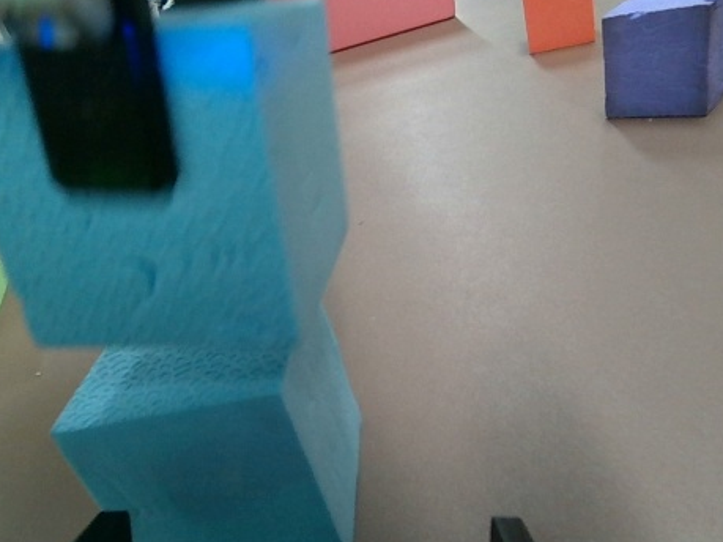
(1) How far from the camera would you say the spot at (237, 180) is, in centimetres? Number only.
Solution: 11.1
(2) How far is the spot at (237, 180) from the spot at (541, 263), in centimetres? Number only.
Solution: 19.4
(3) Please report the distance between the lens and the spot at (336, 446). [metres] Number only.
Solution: 0.173
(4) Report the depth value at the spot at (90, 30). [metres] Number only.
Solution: 0.098
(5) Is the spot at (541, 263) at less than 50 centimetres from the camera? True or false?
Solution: True
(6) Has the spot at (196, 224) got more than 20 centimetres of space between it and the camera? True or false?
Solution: False
